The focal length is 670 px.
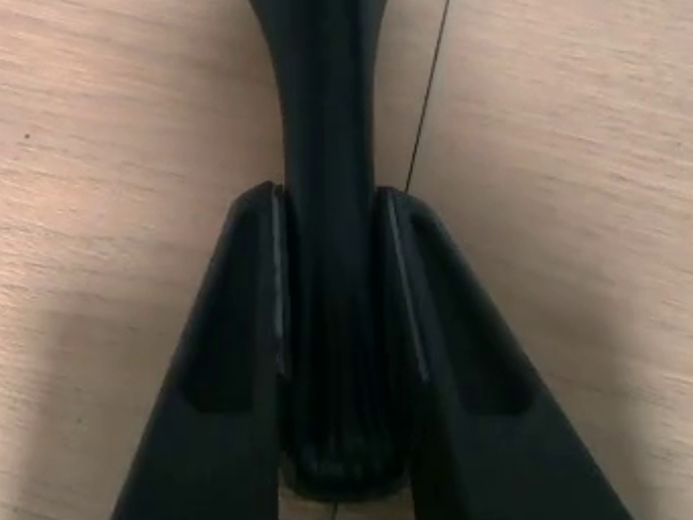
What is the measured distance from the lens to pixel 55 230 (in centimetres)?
13.9

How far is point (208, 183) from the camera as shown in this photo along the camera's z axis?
14.5cm

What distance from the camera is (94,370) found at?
0.127 meters

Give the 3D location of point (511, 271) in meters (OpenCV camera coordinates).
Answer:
(0.033, 0.002, 0.140)

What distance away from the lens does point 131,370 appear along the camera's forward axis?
12.8 cm

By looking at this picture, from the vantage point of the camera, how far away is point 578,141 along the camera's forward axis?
5.88 inches

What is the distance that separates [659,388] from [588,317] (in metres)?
0.019

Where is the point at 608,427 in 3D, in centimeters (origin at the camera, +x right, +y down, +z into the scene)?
(5.0, 3.2, 13.4)

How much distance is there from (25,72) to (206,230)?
0.199ft

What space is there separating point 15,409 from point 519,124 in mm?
120

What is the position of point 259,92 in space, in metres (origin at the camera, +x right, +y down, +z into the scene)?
(-0.020, -0.039, 0.150)

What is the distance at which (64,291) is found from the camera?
133mm

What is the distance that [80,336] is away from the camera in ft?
0.426

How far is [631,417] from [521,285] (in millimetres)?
33

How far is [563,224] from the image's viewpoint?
0.145 metres

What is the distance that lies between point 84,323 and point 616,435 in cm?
10.7

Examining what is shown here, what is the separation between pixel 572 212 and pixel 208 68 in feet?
0.287

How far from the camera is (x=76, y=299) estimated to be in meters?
0.133
